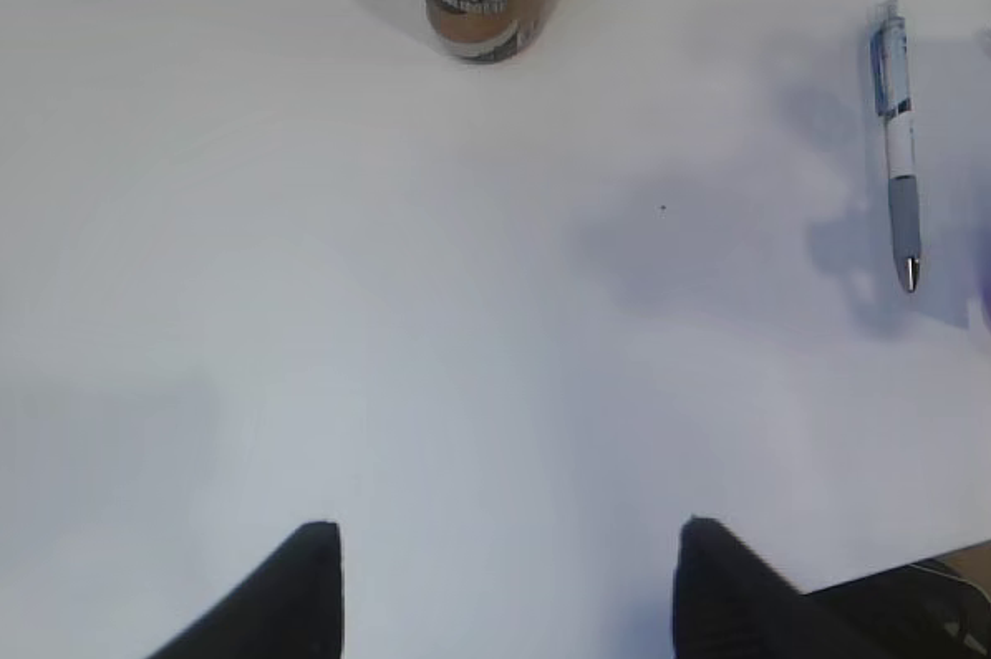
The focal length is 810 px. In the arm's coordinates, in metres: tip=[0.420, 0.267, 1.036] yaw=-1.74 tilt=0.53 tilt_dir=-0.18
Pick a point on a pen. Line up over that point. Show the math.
Pen: at (889, 42)
Where the gripper would land: (497, 521)
Error right in the picture ≈ 0.190 m
Error up in the picture ≈ 0.234 m
Picture right, in the arm's axes = (cos(yaw), sin(yaw)) = (cos(-1.74), sin(-1.74)) = (-0.168, -0.986)
Picture up, in the arm's axes = (-sin(yaw), cos(yaw)) = (0.986, -0.168)
Move = error right × picture right + error up × picture up = 0.190 × (-0.168, -0.986) + 0.234 × (0.986, -0.168) = (0.199, -0.227) m
New position = tip + move = (0.420, 0.267) + (0.199, -0.227) = (0.619, 0.040) m
Distance to move = √(0.199² + (-0.227)²) = 0.302 m
Lined up before the move (within 0.02 m)? 0.302 ≥ 0.02, so no
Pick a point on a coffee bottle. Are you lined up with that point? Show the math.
Coffee bottle: at (484, 27)
Where the gripper would land: (497, 521)
Error right in the picture ≈ -0.008 m
Error up in the picture ≈ 0.223 m
Picture right, in the arm's axes = (cos(yaw), sin(yaw)) = (cos(-1.74), sin(-1.74)) = (-0.168, -0.986)
Picture up, in the arm's axes = (-sin(yaw), cos(yaw)) = (0.986, -0.168)
Move = error right × picture right + error up × picture up = -0.008 × (-0.168, -0.986) + 0.223 × (0.986, -0.168) = (0.221, -0.030) m
New position = tip + move = (0.420, 0.267) + (0.221, -0.030) = (0.641, 0.237) m
Distance to move = √(0.221² + (-0.030)²) = 0.223 m
Lined up (within 0.02 m)? 0.223 ≥ 0.02, so no
